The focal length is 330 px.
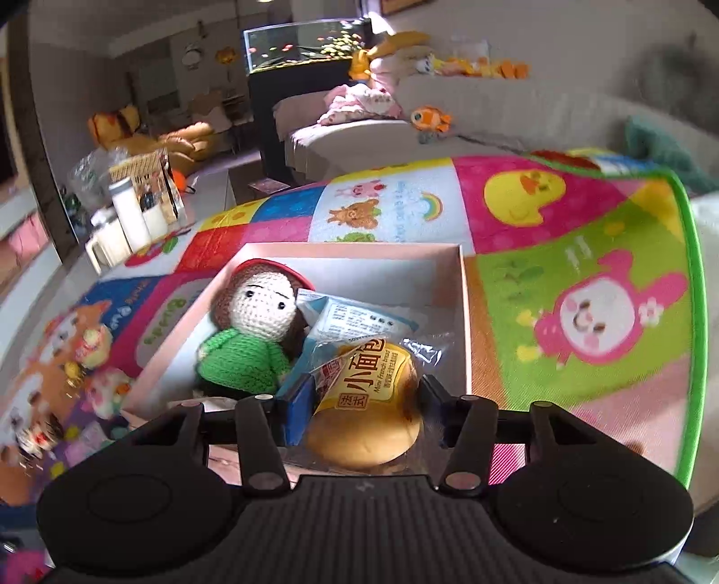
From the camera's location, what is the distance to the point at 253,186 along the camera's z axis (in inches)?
63.88

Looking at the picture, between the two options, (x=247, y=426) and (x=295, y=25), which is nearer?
(x=247, y=426)

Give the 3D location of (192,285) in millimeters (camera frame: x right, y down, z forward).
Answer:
(-207, -22, 365)

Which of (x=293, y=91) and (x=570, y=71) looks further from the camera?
(x=293, y=91)

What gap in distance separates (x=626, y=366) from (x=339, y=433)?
0.20 metres

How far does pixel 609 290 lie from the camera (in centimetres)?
22.0

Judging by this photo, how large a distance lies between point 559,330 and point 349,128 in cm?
147.6

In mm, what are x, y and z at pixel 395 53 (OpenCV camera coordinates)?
(178, -1425, 1513)

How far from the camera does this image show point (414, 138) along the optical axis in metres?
1.25

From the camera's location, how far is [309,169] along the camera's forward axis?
142.7cm

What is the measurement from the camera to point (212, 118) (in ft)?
9.54

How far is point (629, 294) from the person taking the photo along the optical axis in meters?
0.20

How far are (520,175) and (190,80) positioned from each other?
5.67 metres

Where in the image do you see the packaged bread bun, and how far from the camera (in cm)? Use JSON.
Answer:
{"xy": [364, 404], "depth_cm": 12.1}

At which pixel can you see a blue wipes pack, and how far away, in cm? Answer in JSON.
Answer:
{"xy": [355, 315], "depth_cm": 22.0}

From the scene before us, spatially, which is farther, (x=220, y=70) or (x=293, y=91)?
(x=220, y=70)

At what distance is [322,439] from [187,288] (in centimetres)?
32.0

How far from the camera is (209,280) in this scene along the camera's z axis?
370 millimetres

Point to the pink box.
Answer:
(465, 315)

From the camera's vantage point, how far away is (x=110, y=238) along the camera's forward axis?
0.65 m
